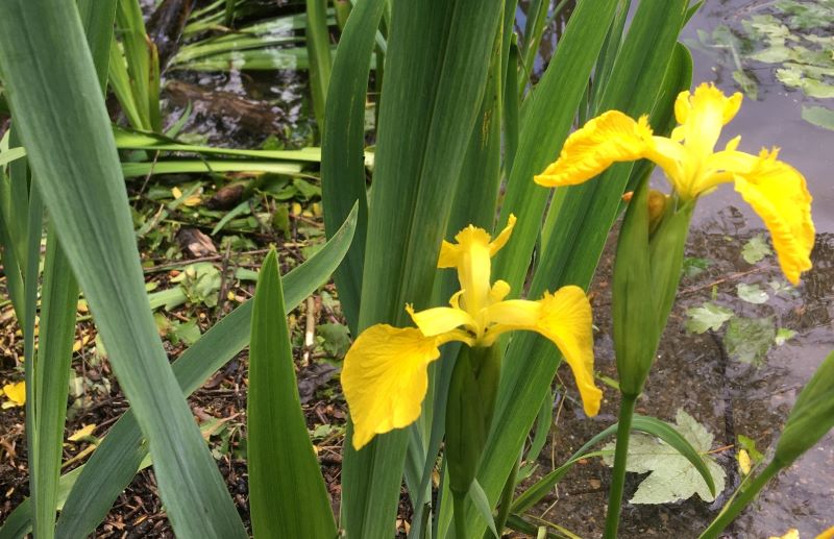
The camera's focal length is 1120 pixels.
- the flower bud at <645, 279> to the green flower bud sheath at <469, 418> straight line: 9 centimeters.
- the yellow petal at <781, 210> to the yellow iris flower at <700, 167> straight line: 5 centimeters.
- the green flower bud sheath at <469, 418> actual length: 7 centimeters.
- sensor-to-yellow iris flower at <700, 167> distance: 42 centimeters.
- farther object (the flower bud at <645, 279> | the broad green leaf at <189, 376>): The broad green leaf.
